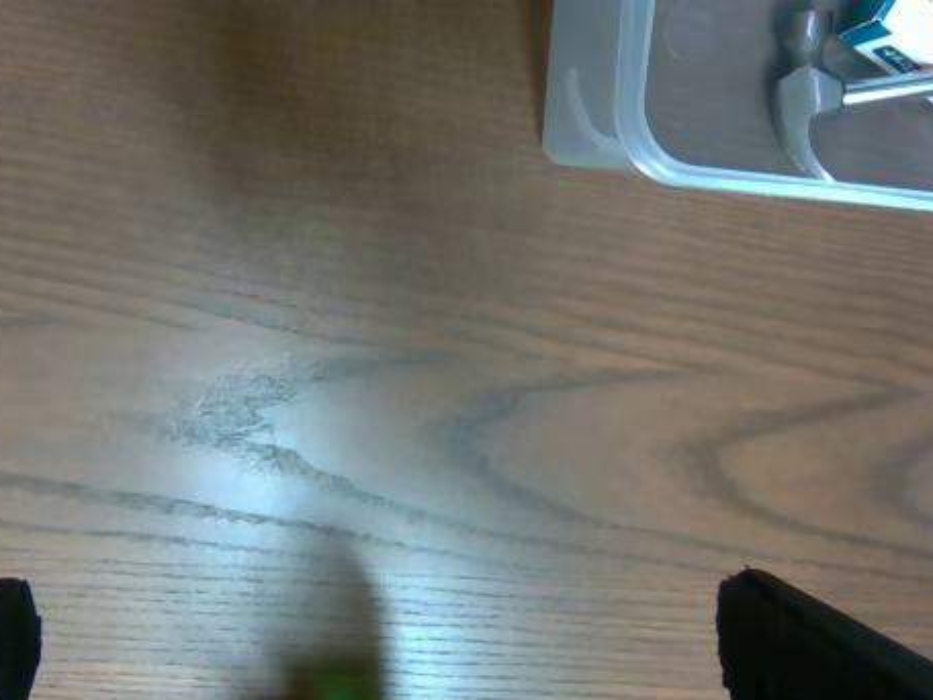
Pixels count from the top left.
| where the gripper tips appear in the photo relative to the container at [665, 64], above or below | Below |
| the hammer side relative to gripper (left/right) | Right |
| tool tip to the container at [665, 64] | 24.1 centimetres |
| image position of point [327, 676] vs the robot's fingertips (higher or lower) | Lower |
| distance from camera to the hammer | 26.0 centimetres |
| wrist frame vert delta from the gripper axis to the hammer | 5.6 centimetres up |
